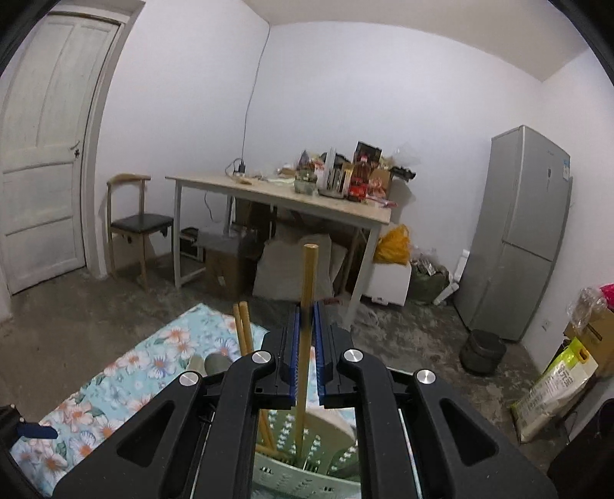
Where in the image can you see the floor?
(500, 398)

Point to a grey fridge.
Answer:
(518, 230)

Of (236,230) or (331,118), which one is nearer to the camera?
(236,230)

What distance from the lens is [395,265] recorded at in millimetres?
1709

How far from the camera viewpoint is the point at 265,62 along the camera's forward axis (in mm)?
2112

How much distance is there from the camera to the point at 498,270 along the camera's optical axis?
129.3cm

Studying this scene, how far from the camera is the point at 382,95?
1.810 m

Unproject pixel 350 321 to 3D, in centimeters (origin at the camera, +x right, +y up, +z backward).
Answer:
(21.3, -30.6, -104.0)

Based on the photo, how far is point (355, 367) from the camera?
0.256ft

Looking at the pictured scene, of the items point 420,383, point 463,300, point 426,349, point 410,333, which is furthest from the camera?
point 463,300

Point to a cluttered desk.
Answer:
[284, 192]

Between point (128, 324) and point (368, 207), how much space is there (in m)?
1.463

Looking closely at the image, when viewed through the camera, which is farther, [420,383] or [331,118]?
[331,118]

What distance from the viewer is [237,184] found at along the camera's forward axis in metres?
1.127

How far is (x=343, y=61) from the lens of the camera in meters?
1.831

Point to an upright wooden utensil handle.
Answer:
[307, 292]

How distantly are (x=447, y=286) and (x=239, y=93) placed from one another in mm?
2886

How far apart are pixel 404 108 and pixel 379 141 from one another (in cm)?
43.7

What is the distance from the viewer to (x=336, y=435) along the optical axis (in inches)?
5.78

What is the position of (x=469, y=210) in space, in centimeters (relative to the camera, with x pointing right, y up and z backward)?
(153.8, 40.7, -177.3)

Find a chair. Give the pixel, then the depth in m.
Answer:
(134,223), 1.267 m

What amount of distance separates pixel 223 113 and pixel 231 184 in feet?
5.040

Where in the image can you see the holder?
(299,472)
